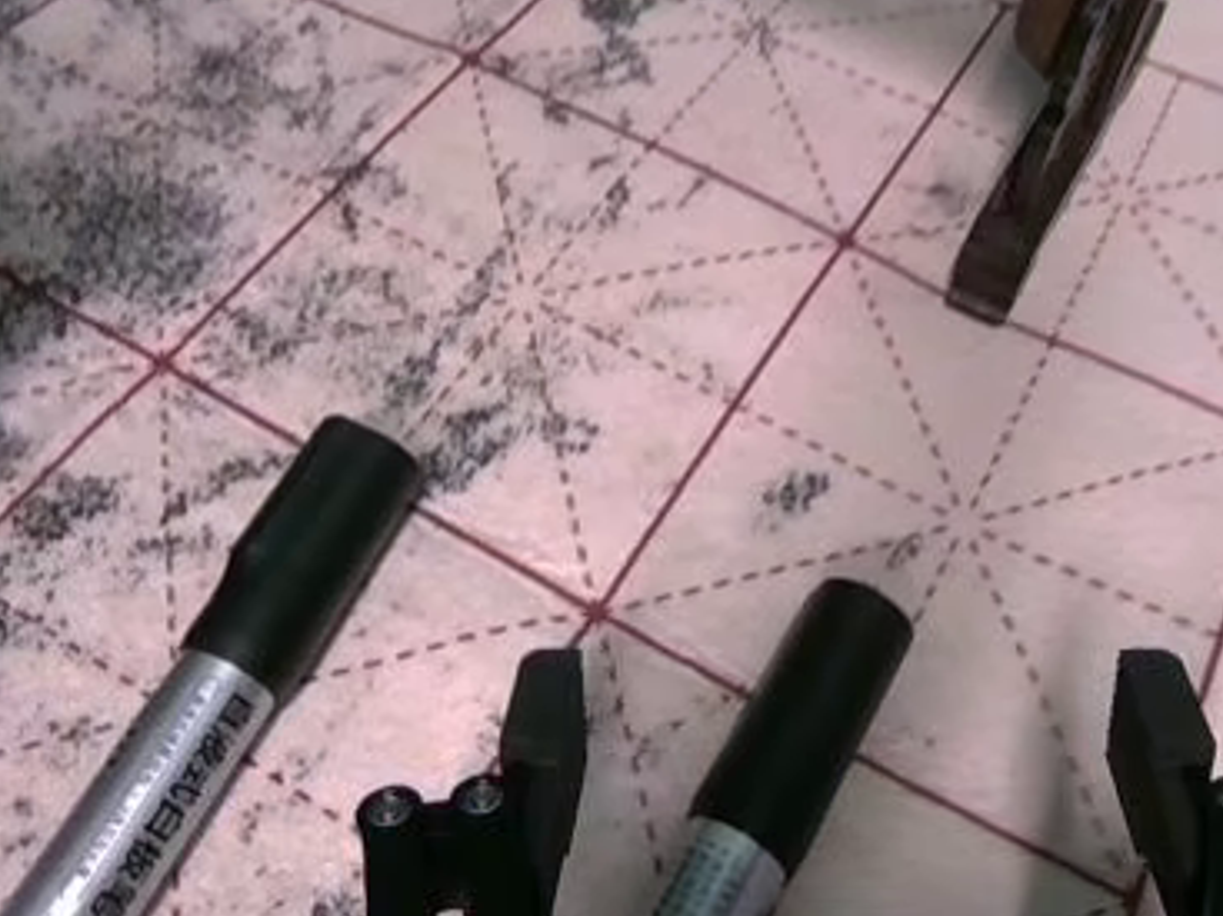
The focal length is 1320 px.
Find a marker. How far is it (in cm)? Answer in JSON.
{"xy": [334, 511], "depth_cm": 22.1}
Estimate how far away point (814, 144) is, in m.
0.310
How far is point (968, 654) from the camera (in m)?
0.233
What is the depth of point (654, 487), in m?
0.248
